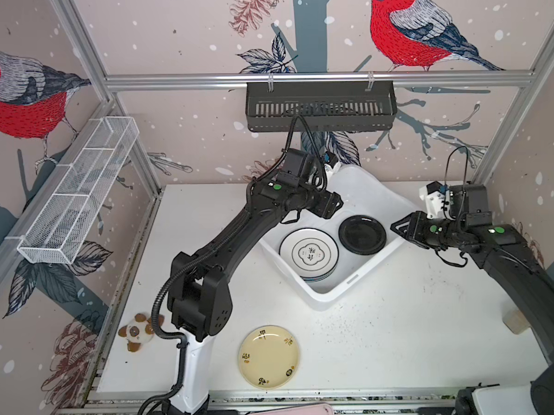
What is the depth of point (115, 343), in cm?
88.7
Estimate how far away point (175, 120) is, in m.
1.07
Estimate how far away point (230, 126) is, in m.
1.10
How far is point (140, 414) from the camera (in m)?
0.71
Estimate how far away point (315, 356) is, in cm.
85.1
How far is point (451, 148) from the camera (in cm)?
116.9
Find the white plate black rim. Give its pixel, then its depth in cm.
(311, 252), 102.7 cm
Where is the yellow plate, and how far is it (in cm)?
(268, 358), 85.2 cm
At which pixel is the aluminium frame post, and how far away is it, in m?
(113, 106), 0.981 m
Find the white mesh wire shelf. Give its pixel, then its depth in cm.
(73, 206), 76.8 cm
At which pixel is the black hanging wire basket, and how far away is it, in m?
(270, 107), 0.956 m
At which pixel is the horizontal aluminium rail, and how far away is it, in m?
(325, 78), 0.957 m
